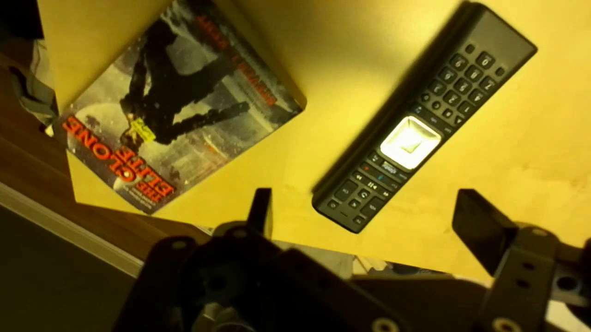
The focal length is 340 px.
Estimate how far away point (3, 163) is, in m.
1.32
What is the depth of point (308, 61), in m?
0.24
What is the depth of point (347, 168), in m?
0.26
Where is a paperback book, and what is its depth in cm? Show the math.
Location: (175, 106)
Edges: (126, 50), (226, 163)
Size in pixels = sqrt((226 - 126)**2 + (163 - 50)**2) = 151 px
Physical size ~ 10.2 cm
Distance from the camera = focal length * physical size / size in pixels = 340 * 10.2 / 151 = 23.0 cm
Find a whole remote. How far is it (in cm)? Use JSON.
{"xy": [422, 106], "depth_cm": 22.2}
